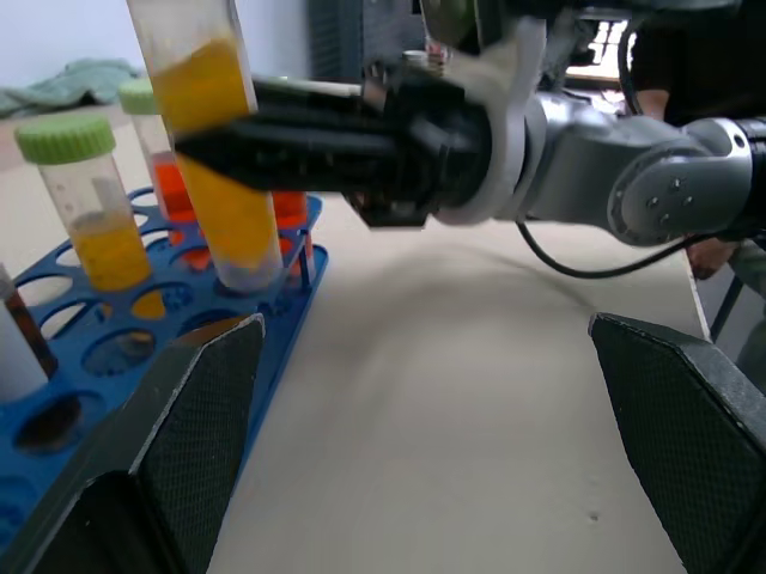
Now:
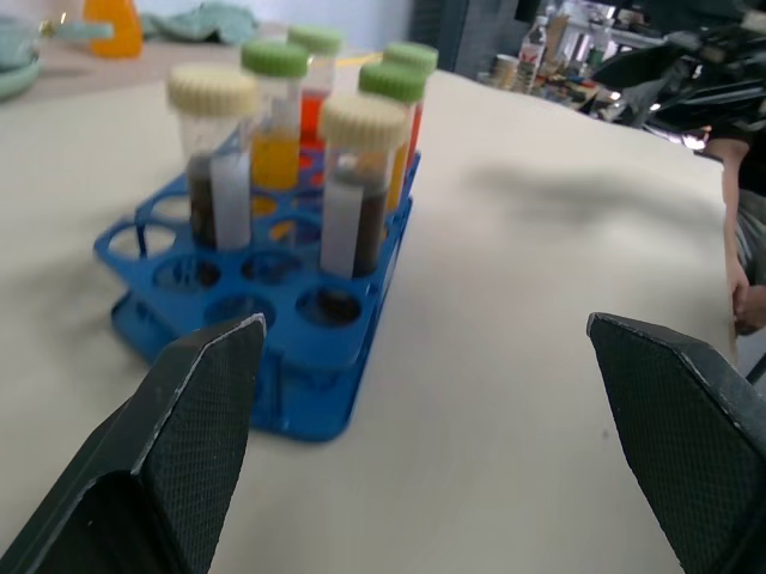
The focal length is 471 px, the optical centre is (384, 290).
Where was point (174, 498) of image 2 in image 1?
on the gripper
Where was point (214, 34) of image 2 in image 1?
[87, 95]
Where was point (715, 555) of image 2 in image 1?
on the gripper
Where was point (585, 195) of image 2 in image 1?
hidden
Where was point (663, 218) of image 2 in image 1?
hidden
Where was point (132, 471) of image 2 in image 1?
on the gripper
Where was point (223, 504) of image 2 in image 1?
on the gripper
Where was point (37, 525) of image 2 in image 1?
on the gripper
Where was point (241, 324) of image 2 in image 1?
on the gripper
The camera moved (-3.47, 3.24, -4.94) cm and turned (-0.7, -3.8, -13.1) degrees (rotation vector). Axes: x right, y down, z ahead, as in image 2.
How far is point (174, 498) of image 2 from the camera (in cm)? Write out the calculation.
Same point in image 1: it moves with the camera, so can't triangulate
Depth ≈ 6.1 cm
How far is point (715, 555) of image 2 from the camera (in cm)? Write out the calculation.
Same point in image 1: it moves with the camera, so can't triangulate
Depth ≈ 6.4 cm
